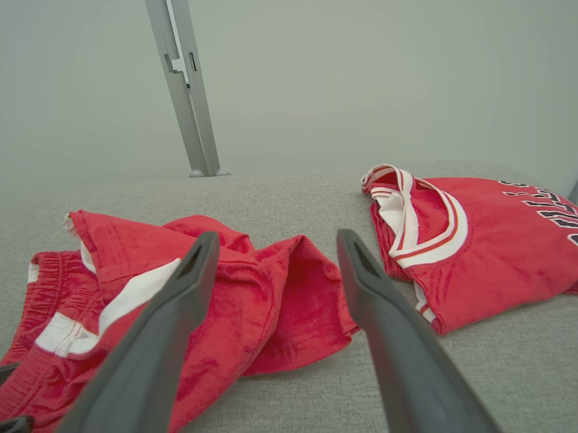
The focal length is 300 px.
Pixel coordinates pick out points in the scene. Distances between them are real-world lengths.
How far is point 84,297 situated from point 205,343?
0.09m

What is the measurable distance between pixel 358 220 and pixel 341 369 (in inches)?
6.41

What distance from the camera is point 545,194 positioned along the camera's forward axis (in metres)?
0.33

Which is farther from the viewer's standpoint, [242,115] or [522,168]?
[522,168]

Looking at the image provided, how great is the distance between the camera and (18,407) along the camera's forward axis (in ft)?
0.45

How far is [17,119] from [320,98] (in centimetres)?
71.6

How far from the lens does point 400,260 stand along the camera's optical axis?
237 mm

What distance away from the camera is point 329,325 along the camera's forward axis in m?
0.18

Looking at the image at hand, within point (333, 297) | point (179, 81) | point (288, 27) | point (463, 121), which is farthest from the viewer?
point (463, 121)

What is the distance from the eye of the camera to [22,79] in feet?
1.93

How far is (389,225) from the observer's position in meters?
0.28

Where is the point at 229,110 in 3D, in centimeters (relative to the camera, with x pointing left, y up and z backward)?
(13.2, 23.6, -64.9)

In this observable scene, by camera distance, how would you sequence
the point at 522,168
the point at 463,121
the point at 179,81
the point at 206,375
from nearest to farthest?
1. the point at 206,375
2. the point at 179,81
3. the point at 463,121
4. the point at 522,168

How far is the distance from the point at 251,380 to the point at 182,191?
275 mm

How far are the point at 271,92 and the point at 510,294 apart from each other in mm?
557

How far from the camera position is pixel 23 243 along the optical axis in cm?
30.2

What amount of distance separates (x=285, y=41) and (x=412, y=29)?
0.796ft

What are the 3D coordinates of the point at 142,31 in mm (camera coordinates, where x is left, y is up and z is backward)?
(292, 370, -559)

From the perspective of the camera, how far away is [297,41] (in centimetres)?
57.6

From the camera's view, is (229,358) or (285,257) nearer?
(229,358)

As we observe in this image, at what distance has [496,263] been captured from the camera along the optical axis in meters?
0.24

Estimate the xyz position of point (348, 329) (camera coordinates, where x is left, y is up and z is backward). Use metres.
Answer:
(-0.033, -0.064, -0.170)

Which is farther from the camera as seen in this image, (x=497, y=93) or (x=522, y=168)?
(x=522, y=168)
